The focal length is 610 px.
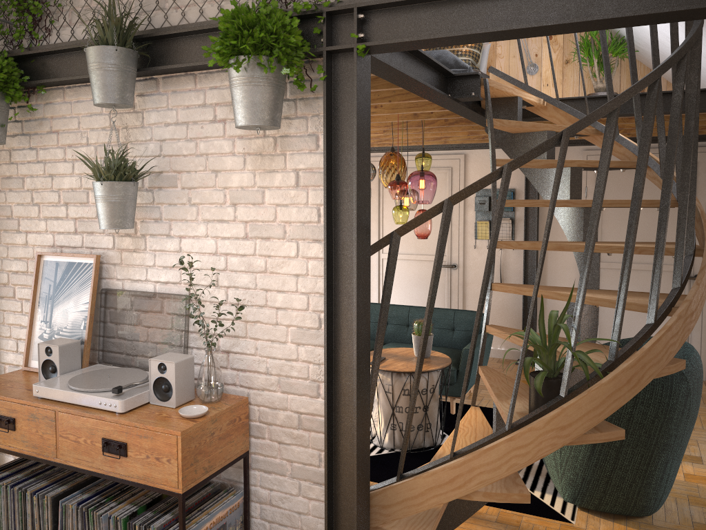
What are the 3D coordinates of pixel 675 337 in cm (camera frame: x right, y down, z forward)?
(132, 40, 250)

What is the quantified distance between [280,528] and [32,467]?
121cm

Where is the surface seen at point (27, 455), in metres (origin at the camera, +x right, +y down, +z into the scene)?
(-1.36, 0.90, 2.56)

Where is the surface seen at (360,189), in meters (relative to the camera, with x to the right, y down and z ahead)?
(0.03, -0.18, 2.28)

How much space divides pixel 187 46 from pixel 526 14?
141 cm

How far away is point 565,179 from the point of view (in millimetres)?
3557

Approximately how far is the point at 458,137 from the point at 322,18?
3.97 metres

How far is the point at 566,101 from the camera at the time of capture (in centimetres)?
429

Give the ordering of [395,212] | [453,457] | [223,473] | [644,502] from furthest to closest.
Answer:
[395,212], [644,502], [223,473], [453,457]

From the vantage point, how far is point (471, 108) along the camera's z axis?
3.81 m

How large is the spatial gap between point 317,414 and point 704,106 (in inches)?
127

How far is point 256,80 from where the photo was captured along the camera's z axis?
7.25ft

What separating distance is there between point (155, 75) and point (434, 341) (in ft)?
12.3

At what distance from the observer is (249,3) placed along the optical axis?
8.15 feet

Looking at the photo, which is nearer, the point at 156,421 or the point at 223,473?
the point at 156,421

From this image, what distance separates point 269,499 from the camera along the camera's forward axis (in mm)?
2616

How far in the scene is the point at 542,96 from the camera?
419 centimetres

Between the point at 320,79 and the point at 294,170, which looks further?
the point at 294,170

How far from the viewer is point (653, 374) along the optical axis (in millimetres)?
2443

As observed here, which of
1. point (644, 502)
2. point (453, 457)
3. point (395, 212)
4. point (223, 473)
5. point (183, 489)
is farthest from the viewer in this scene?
point (395, 212)

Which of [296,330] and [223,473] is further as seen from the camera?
[223,473]

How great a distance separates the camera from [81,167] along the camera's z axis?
116 inches

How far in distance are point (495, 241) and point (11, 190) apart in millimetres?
2477
